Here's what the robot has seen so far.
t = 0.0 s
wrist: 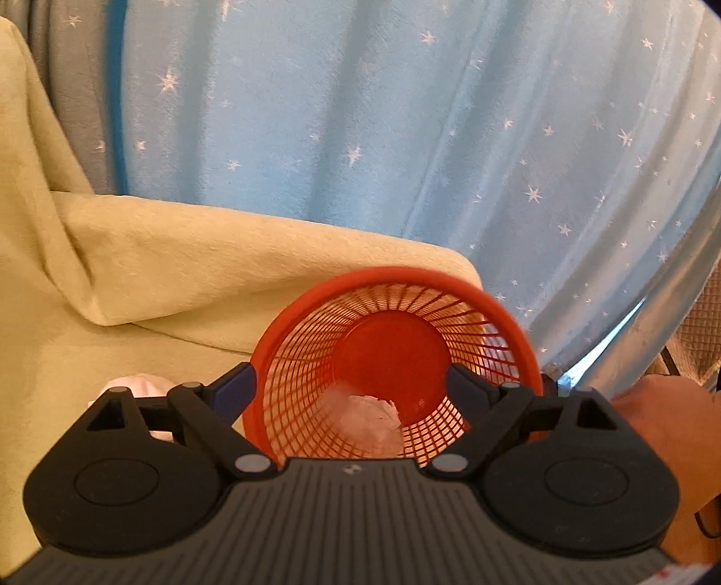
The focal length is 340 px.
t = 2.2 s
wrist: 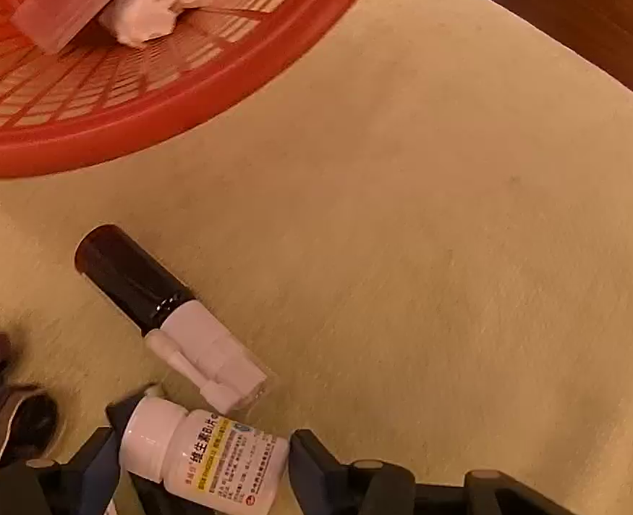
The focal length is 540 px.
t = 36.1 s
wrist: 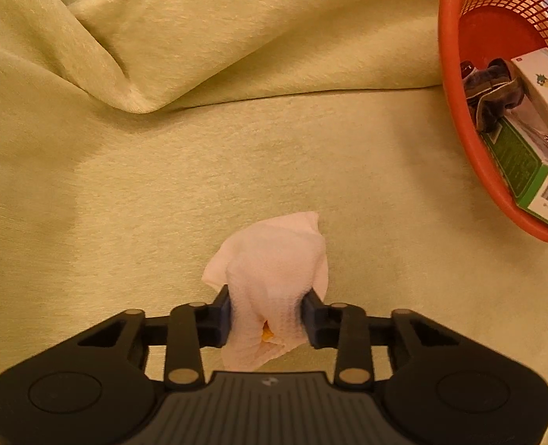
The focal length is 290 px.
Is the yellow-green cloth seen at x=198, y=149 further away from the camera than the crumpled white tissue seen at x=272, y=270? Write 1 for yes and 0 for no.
1
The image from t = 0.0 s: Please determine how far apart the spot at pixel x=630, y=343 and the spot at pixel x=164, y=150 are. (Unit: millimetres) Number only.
1141
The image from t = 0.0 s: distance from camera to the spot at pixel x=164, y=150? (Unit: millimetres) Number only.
349
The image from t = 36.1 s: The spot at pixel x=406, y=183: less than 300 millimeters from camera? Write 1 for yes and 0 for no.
1
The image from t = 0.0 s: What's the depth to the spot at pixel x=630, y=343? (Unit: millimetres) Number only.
727
